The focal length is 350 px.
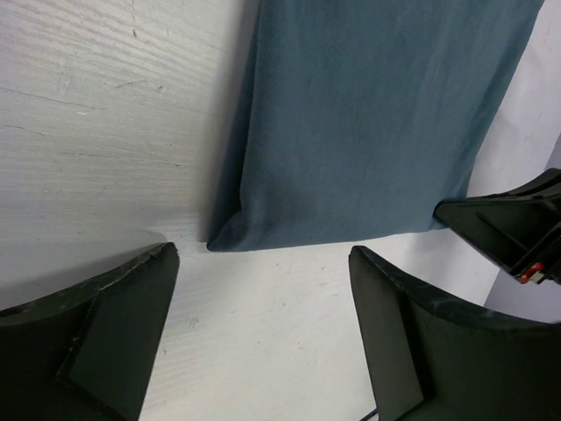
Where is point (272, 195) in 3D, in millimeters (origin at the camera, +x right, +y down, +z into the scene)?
(-1, -9, 167)

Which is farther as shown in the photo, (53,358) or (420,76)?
(420,76)

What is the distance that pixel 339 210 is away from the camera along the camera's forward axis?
0.689 feet

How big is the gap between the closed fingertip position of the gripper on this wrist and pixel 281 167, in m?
0.042

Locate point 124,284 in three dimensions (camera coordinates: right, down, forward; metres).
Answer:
(-0.043, 0.020, 0.099)

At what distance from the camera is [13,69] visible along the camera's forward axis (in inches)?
3.81

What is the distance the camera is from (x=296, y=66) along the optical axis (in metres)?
0.152

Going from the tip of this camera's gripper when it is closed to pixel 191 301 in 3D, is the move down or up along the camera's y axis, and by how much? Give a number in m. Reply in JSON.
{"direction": "down", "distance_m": 0.027}

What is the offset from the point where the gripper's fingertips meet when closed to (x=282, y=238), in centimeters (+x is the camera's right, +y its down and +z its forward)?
(1.0, -0.4, 3.5)

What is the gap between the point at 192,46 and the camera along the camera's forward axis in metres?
0.127

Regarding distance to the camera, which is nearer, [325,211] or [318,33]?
[318,33]

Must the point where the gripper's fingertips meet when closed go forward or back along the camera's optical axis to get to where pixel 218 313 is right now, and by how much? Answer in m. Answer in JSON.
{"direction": "forward", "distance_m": 0.038}

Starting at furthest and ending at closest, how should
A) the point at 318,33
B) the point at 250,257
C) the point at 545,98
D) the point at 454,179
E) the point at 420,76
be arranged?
the point at 545,98
the point at 454,179
the point at 420,76
the point at 250,257
the point at 318,33

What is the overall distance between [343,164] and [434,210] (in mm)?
156

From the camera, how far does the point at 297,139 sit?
0.541 ft

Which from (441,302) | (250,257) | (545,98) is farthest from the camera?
(545,98)

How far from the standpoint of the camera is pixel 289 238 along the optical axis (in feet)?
0.619

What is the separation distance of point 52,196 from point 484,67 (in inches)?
12.08

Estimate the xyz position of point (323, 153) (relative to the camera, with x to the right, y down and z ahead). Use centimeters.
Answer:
(2.6, -3.2, 18.2)

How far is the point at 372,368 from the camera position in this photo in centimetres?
11.1

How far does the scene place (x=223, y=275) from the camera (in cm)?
17.9

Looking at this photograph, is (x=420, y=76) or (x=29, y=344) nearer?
(x=29, y=344)

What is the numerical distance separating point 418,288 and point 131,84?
113 mm

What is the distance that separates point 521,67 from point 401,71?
0.244 meters

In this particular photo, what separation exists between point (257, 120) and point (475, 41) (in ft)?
0.656

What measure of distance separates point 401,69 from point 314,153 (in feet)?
0.266

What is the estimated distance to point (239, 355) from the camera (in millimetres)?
213
